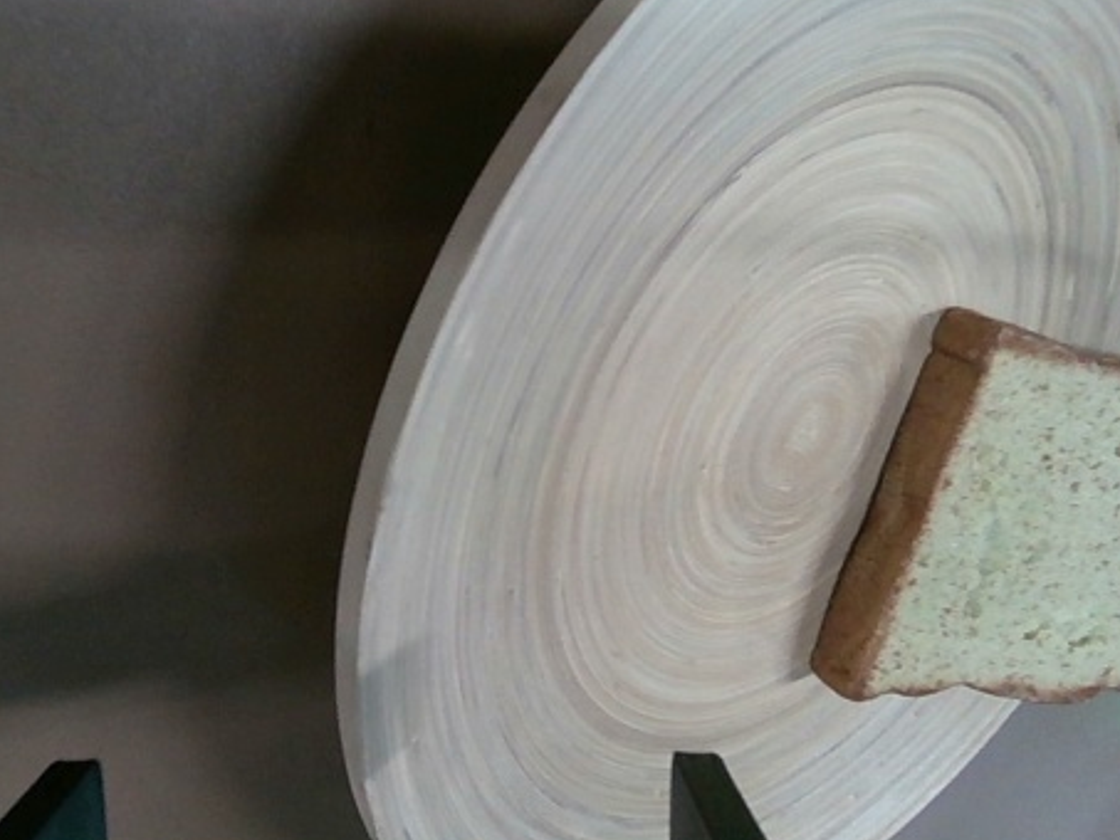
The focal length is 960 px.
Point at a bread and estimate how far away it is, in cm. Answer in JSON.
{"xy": [1047, 544], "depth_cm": 28.2}
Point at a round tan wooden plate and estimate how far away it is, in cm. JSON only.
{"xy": [916, 75], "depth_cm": 20.9}
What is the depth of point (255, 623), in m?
0.197
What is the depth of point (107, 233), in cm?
15.0
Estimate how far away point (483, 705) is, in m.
0.202
